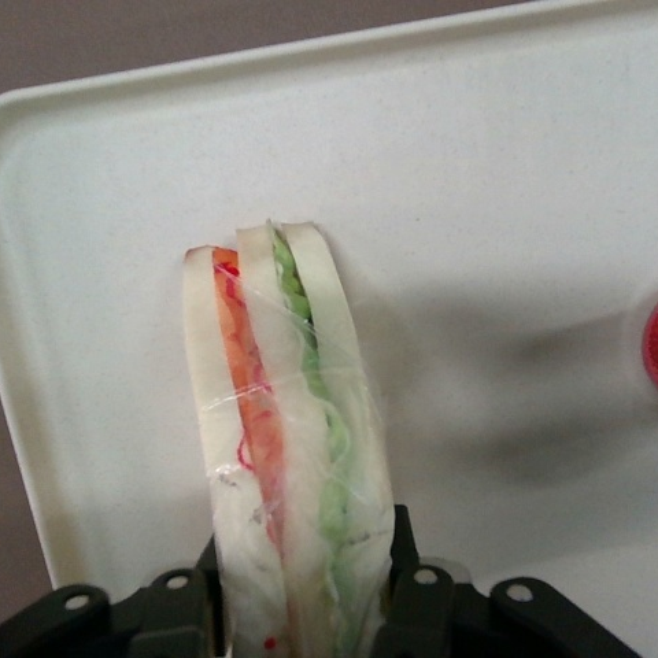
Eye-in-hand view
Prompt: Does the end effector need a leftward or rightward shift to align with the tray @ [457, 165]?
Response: Right.

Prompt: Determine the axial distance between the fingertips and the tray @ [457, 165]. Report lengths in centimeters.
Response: 3.6 cm.

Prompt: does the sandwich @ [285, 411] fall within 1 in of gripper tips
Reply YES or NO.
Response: NO.

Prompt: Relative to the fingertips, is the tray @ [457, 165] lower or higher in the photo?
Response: Higher.

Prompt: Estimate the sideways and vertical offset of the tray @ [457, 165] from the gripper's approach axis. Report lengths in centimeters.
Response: Right 4.9 cm and up 10.7 cm.

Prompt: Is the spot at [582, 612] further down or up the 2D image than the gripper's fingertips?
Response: Down.

